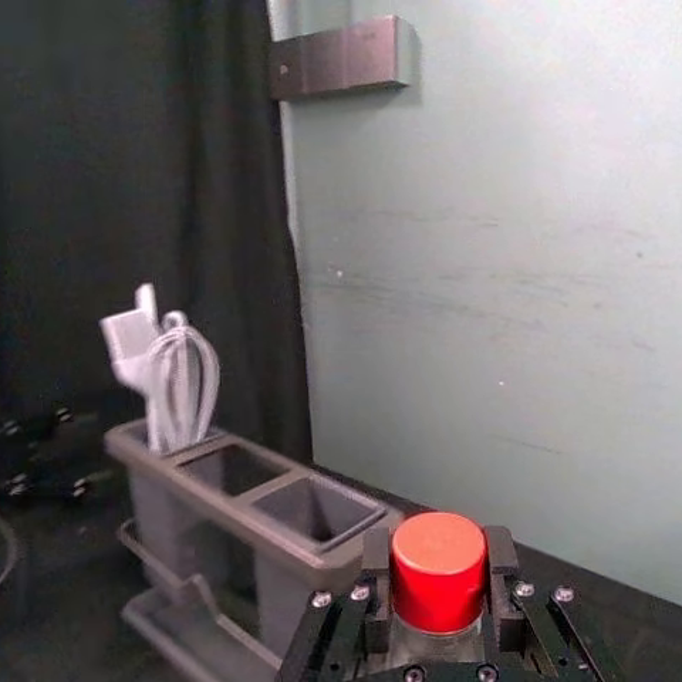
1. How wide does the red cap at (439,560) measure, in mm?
24 millimetres
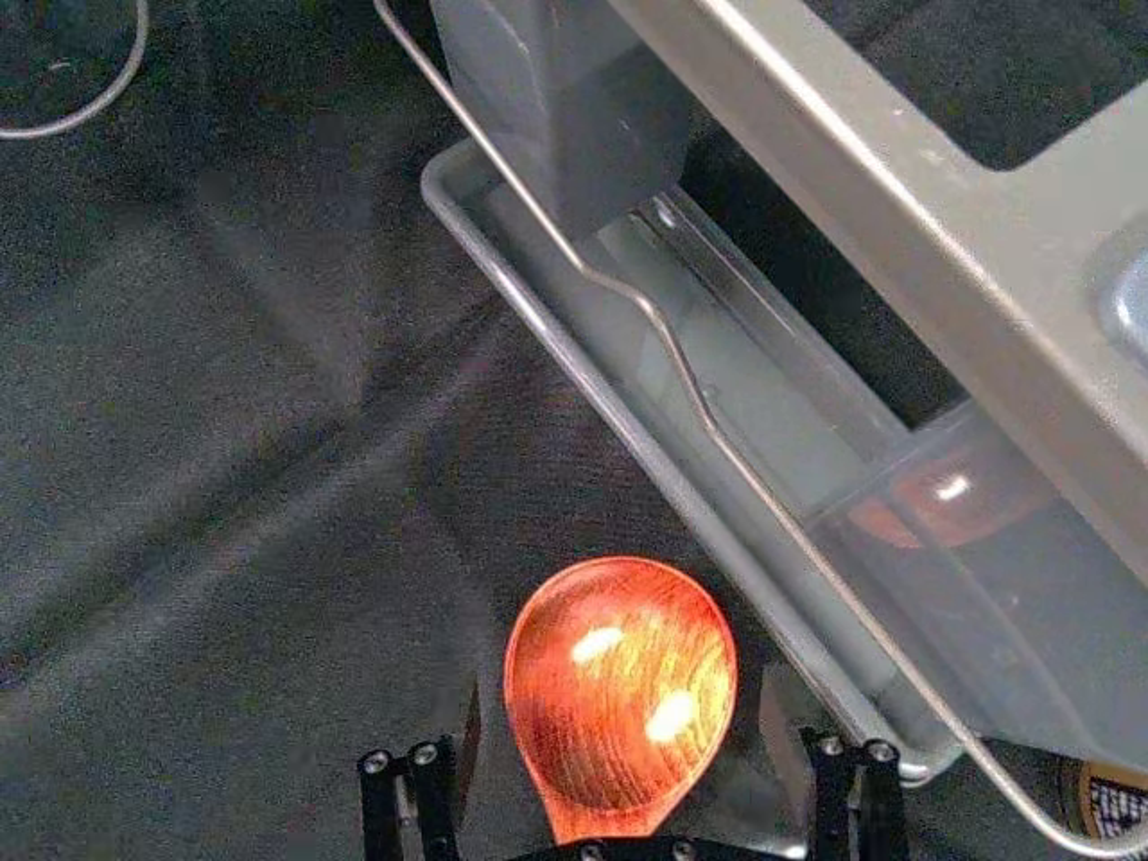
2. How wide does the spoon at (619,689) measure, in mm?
62 millimetres
